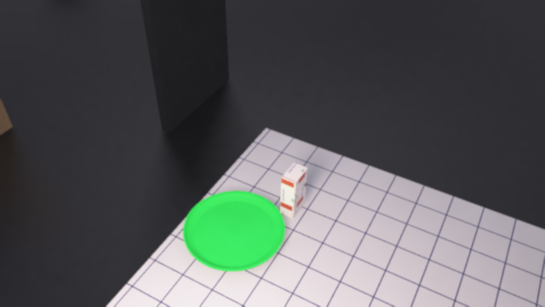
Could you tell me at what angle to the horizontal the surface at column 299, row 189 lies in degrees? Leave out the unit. 90
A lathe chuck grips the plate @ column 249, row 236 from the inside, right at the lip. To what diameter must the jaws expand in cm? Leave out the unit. 17.7
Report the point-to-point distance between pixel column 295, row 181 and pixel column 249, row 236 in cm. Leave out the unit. 13.4
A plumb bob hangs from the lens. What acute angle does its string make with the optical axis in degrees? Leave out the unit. 48
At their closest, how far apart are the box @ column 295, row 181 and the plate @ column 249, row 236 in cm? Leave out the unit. 0.5
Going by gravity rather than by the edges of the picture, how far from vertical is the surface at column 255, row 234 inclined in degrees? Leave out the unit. 90
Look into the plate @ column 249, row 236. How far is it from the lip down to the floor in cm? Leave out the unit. 1.2
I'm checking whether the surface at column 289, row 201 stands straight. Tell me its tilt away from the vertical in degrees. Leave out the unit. 0
